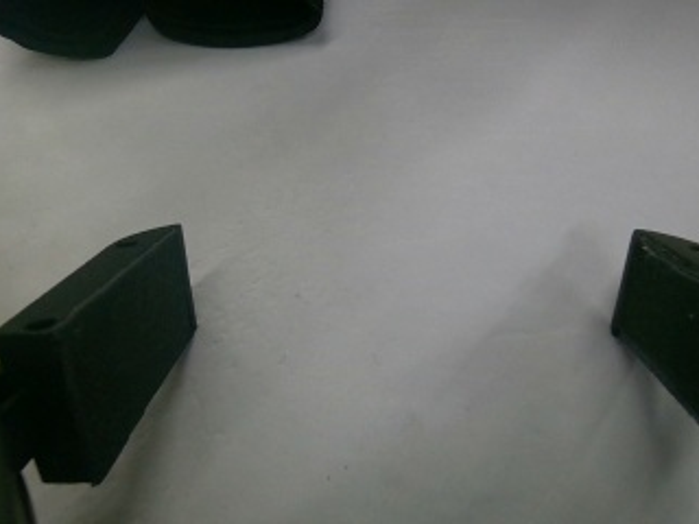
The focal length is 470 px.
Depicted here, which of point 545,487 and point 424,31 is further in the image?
point 424,31

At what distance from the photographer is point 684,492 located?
0.081 m

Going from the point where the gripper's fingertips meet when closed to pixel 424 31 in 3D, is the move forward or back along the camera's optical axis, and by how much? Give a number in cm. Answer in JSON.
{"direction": "forward", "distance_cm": 2.0}

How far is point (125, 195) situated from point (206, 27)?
0.054 meters

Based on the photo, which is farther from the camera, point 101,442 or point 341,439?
point 341,439

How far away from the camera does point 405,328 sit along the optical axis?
0.313 feet

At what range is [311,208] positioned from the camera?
0.354 ft

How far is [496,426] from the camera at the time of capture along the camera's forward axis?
3.42 inches

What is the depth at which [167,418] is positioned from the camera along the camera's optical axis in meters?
0.089

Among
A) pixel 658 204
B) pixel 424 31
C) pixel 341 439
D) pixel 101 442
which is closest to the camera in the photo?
pixel 101 442

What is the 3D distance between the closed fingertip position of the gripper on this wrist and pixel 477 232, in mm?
20

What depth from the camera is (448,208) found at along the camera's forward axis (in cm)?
10.7

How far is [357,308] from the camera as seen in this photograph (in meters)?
0.097

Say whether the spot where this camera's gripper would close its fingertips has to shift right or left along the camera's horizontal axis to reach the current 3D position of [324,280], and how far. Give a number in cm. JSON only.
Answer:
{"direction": "left", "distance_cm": 2.1}

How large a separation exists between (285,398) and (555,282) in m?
0.061

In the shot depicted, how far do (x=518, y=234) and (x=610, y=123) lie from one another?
44 mm

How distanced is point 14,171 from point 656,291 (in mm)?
138

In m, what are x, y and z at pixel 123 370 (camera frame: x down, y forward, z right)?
(0.015, 0.067, -0.031)

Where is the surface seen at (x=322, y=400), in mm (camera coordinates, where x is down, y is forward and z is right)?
(26, 90, -5)

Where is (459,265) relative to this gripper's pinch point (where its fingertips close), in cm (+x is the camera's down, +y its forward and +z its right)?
(-0.6, -1.1, 0.8)

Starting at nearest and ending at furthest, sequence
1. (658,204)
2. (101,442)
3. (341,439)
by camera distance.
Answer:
(101,442)
(341,439)
(658,204)

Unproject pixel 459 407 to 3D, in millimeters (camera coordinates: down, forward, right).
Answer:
(27, 89, 21)

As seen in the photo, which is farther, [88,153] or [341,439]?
[88,153]

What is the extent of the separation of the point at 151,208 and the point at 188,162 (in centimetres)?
1.4

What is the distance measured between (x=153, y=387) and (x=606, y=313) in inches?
3.43

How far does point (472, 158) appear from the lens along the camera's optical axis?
11.3 cm

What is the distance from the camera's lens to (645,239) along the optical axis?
8.0 centimetres
